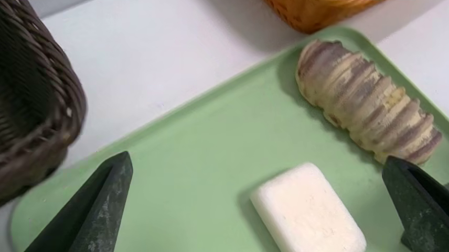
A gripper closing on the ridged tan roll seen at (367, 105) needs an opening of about 59 millimeters.
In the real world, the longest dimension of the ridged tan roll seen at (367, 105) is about 146 millimeters.
